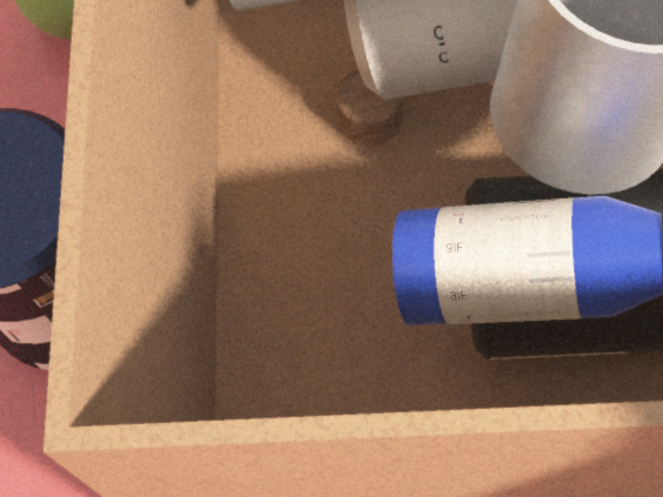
In this picture, how far from the camera is the bottle @ (542, 260)?
0.396 m
what's the real distance the surface at (497, 4) to the bottle @ (542, 260)
0.119 m
Let me know the depth of the mug @ (609, 87).
0.377 m
How far off is the cylinder @ (367, 112) from whoever took this picture?
0.527 m
